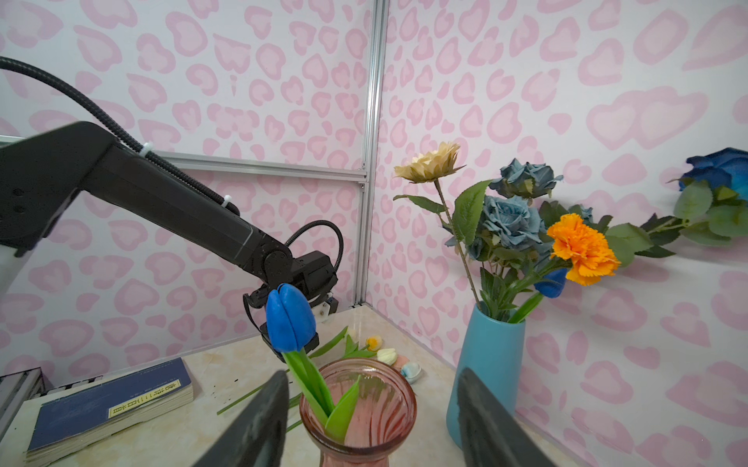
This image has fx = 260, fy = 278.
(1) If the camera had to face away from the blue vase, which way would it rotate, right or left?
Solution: left
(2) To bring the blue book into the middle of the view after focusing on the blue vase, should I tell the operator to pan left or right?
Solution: left
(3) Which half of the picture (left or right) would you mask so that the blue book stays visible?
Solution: right
